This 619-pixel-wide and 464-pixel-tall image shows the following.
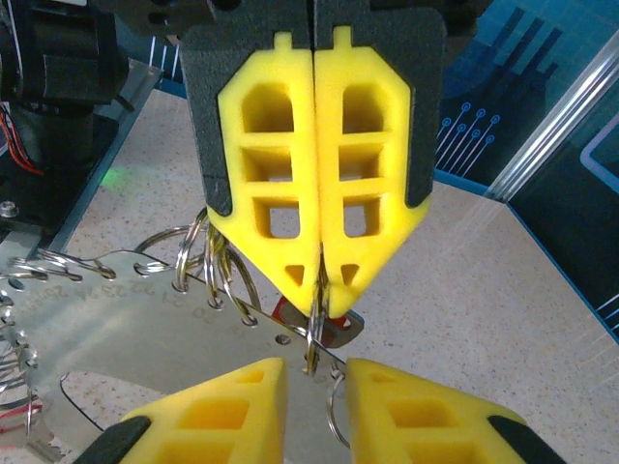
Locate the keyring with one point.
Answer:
(184,263)

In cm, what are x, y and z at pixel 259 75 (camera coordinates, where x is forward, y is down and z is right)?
(7.6, -3.2, -1.0)

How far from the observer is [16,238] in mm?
294

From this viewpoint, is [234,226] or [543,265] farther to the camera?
[543,265]

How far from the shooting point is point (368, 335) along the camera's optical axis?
0.364m

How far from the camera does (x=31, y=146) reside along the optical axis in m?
0.326

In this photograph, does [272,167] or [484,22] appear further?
[484,22]

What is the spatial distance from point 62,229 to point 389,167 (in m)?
0.325

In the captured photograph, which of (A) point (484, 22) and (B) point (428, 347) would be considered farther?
(A) point (484, 22)

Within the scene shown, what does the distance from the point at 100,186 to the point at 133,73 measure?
0.281m

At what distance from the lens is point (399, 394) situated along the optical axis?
2.82 inches

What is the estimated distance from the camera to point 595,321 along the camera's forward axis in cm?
56.5

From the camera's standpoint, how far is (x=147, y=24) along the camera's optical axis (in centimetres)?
9.2

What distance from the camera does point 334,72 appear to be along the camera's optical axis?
76mm

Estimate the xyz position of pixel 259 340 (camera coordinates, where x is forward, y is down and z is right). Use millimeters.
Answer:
(118, 33, -16)

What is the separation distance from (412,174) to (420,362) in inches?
12.74

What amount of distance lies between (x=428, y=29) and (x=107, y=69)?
1.008 ft

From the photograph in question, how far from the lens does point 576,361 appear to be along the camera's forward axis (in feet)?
1.544
